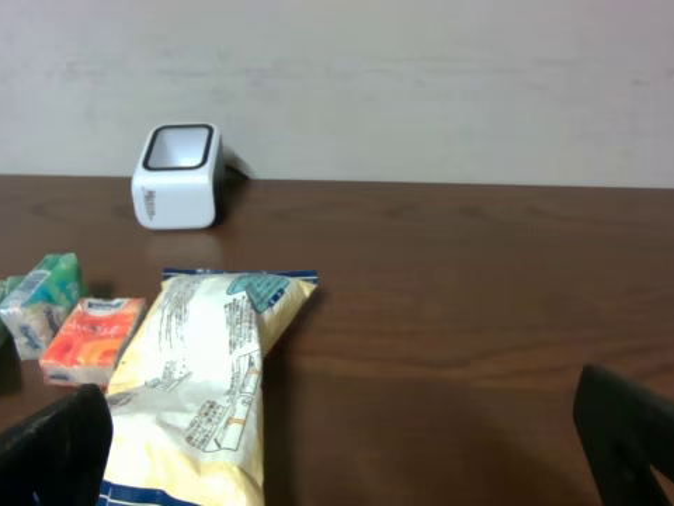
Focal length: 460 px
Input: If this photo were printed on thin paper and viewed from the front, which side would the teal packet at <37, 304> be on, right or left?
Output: left
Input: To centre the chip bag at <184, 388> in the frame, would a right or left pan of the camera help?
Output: left
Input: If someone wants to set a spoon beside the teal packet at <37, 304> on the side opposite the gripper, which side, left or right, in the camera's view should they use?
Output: left
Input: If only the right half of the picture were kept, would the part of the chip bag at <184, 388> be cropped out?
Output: yes
